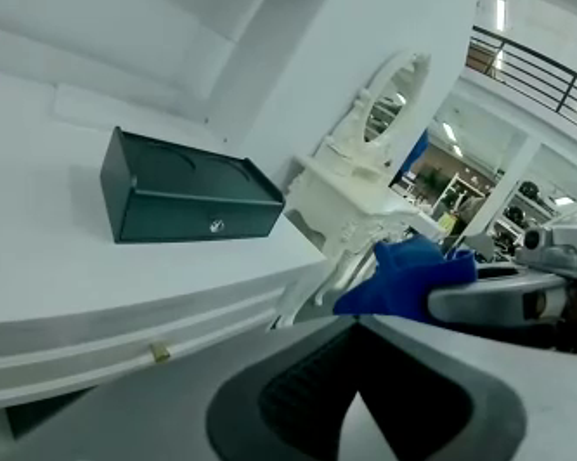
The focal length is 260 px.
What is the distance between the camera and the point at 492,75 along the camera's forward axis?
261.4cm

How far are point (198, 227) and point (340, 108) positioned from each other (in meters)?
1.03

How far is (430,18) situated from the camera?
3.178 feet

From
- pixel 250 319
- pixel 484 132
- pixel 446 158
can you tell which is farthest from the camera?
pixel 446 158

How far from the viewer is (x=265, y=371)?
0.07 meters

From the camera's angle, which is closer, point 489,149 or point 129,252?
point 129,252

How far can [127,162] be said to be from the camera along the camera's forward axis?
28.0 cm

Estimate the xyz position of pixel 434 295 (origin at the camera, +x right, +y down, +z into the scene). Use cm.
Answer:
(9.6, 4.8, 16.1)

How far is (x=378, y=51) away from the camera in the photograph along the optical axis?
3.146ft

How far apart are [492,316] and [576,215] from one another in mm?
135

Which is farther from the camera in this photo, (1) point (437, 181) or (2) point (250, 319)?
(1) point (437, 181)

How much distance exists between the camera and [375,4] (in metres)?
0.70

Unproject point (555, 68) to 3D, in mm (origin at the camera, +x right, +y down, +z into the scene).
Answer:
(3749, -2246, 2052)

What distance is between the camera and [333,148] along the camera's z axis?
3.886 ft

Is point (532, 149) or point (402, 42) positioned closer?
point (402, 42)

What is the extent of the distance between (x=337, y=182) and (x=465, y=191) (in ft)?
12.87

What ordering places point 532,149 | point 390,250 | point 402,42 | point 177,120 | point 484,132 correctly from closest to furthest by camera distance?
point 390,250, point 177,120, point 402,42, point 532,149, point 484,132

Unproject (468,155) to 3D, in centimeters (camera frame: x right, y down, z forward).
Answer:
(303.9, -123.0, 363.3)

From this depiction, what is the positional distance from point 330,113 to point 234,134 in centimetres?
61.8

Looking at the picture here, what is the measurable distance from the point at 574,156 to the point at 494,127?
4.010ft

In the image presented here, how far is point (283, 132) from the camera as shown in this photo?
0.99 m

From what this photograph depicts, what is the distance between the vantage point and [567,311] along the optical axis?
12.3 cm

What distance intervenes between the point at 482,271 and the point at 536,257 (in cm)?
5.0
